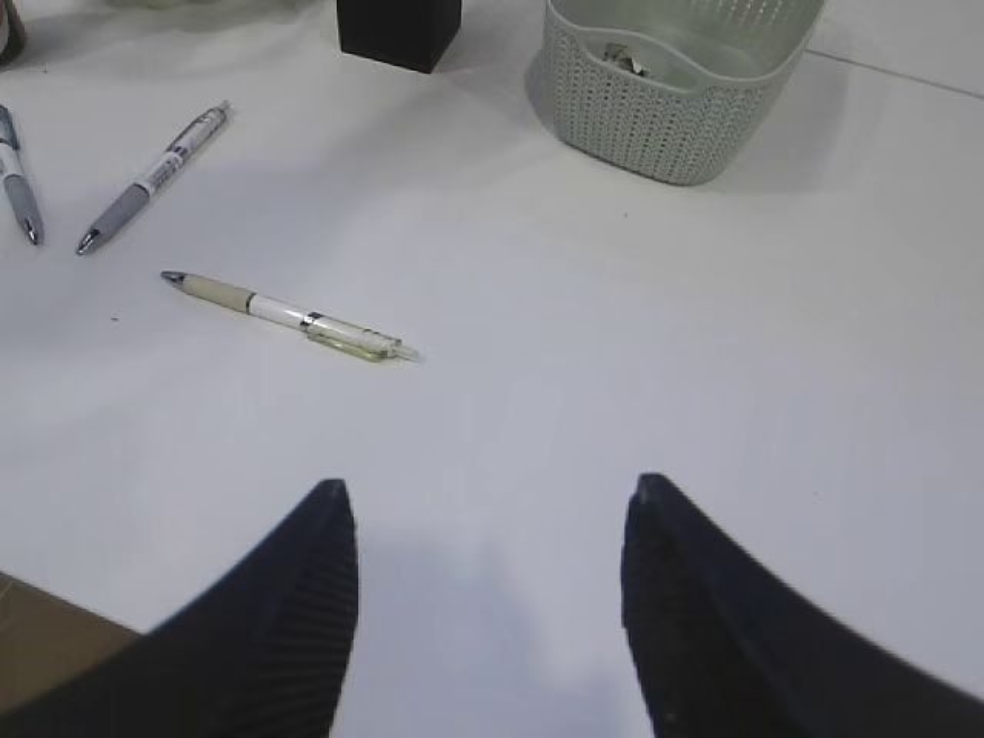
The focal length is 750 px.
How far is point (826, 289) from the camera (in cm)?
45.5
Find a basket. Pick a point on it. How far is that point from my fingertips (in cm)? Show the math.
Where the fingertips would meet: pixel (487, 498), depth ~ 12.1 cm
Basket: pixel (664, 85), depth ~ 42.9 cm
Forward = object depth - fingertip depth = 42.9 - 12.1 = 30.8 cm
Right of the fingertips ~ 9.7 cm
Down from the fingertips ~ -16.9 cm
Distance = sqrt(forward**2 + right**2 + down**2) = sqrt(30.8**2 + 9.7**2 + (-16.9)**2) = 36.4 cm
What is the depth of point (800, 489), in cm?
37.3
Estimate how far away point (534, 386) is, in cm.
39.7
